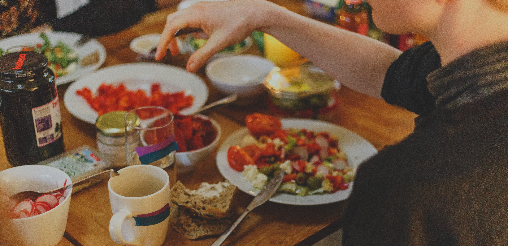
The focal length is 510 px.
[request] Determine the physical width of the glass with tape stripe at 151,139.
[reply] About 0.074 meters across.
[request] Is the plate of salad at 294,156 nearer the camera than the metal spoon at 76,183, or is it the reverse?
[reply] Pretty sure it's the metal spoon.
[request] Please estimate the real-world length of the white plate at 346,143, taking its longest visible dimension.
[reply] It measures roughly 0.265 meters.
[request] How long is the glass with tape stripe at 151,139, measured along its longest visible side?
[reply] Around 0.121 meters long.
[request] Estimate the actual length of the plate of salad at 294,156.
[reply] Roughly 0.253 meters at its longest.
